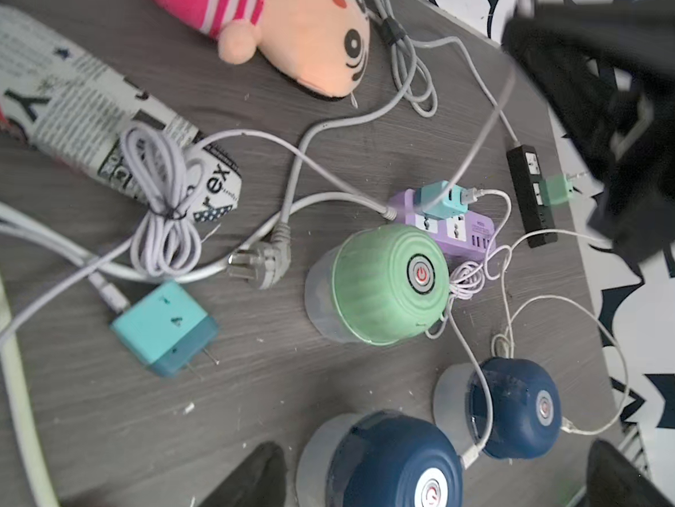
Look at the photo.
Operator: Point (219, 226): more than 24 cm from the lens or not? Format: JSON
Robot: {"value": true}
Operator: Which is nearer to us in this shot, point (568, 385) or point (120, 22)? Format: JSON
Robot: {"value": "point (120, 22)"}
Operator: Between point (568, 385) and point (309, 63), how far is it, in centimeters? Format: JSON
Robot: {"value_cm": 57.8}
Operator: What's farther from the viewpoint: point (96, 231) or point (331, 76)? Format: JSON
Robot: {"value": "point (331, 76)"}
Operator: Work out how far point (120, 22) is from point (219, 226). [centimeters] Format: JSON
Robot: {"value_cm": 15.3}
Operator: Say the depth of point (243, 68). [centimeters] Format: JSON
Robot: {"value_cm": 37.3}
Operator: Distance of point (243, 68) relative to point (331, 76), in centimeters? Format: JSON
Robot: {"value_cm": 8.3}
